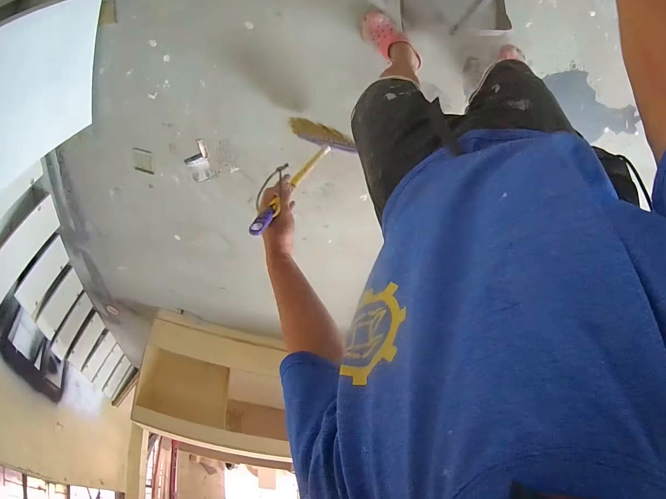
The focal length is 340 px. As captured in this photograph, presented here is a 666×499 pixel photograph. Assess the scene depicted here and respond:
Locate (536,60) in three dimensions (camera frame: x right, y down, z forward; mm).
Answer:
(735, -727, 989)

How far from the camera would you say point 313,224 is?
6.074 feet

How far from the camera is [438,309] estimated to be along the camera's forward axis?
22.4 cm

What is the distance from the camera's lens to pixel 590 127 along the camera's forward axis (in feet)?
3.709

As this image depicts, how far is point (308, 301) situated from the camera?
521 millimetres

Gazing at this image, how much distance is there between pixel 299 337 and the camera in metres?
0.495

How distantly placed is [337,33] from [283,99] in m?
0.330

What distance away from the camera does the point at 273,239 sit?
55.7 centimetres

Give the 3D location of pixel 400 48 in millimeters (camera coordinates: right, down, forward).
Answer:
(185, -652, 963)

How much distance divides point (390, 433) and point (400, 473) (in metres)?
0.029

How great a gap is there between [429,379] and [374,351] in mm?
71

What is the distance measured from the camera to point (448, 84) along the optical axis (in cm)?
108.7

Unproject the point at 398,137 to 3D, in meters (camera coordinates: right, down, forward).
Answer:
(0.109, -0.193, 0.565)

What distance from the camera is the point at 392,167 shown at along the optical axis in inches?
21.46

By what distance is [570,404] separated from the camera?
0.121 metres
